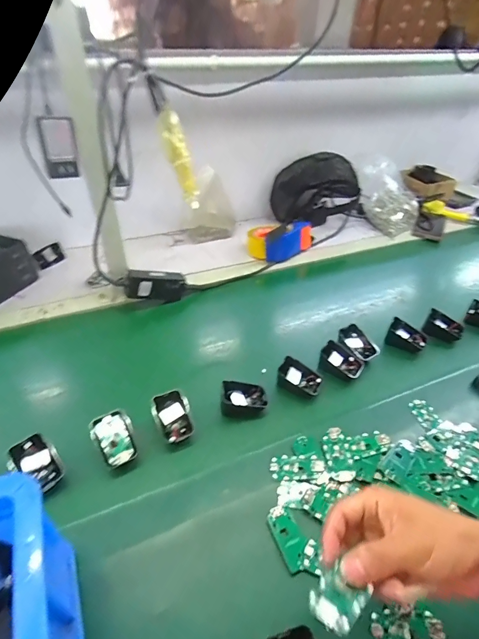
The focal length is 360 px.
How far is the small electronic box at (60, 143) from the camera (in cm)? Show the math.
Edge pixels: (53, 115), (62, 178)
True size ≈ 9.6 cm
Size in pixels = √((62 − 53)² + (178 − 115)²) = 64 px
Depth = focal length × true size ÷ size in pixels = 360 × 9.6 ÷ 64 = 54.0 cm
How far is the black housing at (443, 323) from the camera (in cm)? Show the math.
Edge pixels: (425, 320), (461, 338)
True size ≈ 7.3 cm
Size in pixels = √((461 − 425)² + (338 − 320)²) = 40 px
Depth = focal length × true size ÷ size in pixels = 360 × 7.3 ÷ 40 = 65.7 cm
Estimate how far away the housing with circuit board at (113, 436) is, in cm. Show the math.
Edge pixels: (101, 415), (127, 464)
True size ≈ 7.1 cm
Size in pixels = √((127 − 101)² + (464 − 415)²) = 55 px
Depth = focal length × true size ÷ size in pixels = 360 × 7.1 ÷ 55 = 46.5 cm
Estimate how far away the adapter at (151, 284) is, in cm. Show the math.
Edge pixels: (124, 284), (186, 288)
True size ≈ 12.2 cm
Size in pixels = √((186 − 124)² + (288 − 284)²) = 62 px
Depth = focal length × true size ÷ size in pixels = 360 × 12.2 ÷ 62 = 70.8 cm
